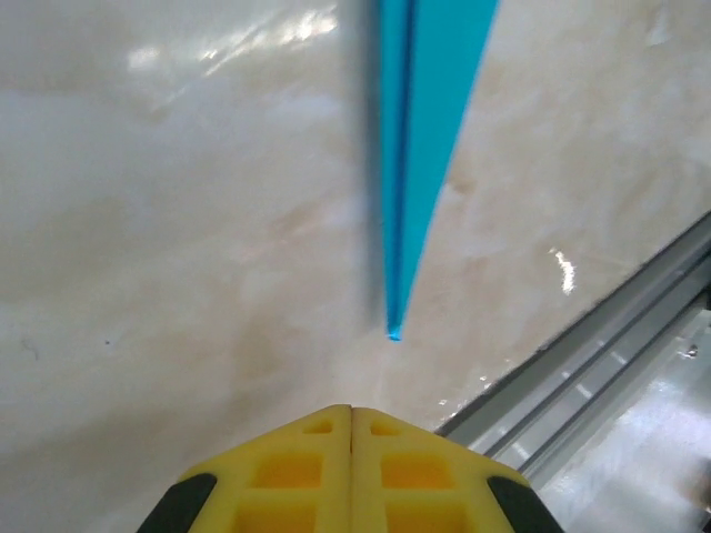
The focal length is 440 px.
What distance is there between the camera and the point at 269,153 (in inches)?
3.35

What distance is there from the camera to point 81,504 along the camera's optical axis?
0.09 metres

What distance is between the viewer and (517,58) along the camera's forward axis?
0.12 metres

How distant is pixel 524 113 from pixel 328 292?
7.8 cm

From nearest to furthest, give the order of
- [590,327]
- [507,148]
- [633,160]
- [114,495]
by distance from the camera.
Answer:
1. [114,495]
2. [507,148]
3. [633,160]
4. [590,327]

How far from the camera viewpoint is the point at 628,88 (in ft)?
0.50

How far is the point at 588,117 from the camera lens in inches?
5.66

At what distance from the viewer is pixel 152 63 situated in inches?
2.74

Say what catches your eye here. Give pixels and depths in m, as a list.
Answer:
- plane (417,133): 0.095 m
- aluminium edge rail (600,355): 0.205 m

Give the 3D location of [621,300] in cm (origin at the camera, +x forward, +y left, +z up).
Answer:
(20.3, -12.8, -1.4)

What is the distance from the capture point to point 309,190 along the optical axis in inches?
3.65

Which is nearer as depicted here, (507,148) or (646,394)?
(507,148)

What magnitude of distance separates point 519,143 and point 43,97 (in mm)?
115

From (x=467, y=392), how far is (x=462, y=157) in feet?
0.27

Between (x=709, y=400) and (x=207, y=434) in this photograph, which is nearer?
(x=207, y=434)

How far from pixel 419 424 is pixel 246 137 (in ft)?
0.34

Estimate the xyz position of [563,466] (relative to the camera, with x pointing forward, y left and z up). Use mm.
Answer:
(223, -111, -101)

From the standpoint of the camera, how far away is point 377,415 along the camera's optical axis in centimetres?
8.5
